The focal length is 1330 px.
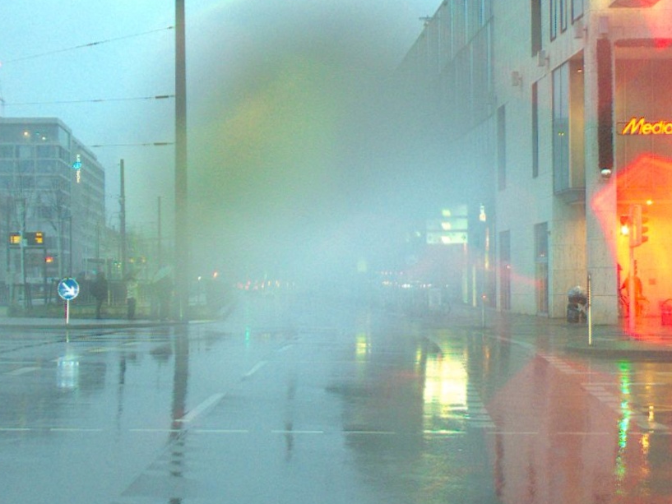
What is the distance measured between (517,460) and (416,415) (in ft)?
15.2

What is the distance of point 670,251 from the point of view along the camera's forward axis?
168 feet

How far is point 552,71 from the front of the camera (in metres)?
51.2

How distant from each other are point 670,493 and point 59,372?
31630mm

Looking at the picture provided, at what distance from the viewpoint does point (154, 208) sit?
3955 cm

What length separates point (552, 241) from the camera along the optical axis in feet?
169

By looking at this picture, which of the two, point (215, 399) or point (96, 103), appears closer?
point (215, 399)

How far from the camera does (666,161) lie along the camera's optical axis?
48642 millimetres

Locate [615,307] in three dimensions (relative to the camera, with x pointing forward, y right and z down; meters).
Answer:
(45.11, 9.53, 1.78)

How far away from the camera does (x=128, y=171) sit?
39.5 meters

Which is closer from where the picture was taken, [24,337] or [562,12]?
[24,337]

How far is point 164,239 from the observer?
131 ft

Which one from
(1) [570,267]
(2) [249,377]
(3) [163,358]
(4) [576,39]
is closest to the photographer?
(2) [249,377]

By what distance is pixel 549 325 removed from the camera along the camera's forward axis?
56337 mm

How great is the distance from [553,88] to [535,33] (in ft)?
14.3

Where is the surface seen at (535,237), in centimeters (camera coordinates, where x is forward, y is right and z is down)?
(5447, 818, -56)

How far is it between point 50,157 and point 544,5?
2231 cm

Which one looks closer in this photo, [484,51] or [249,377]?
[249,377]

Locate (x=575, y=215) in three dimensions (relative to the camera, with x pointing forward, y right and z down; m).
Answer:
(51.10, 9.21, -1.34)

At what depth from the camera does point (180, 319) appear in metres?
45.8

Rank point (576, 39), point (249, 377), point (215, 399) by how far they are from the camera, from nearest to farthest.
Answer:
point (215, 399) → point (249, 377) → point (576, 39)

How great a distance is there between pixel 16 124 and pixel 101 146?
6.99 m

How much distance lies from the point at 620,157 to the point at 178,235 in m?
16.4
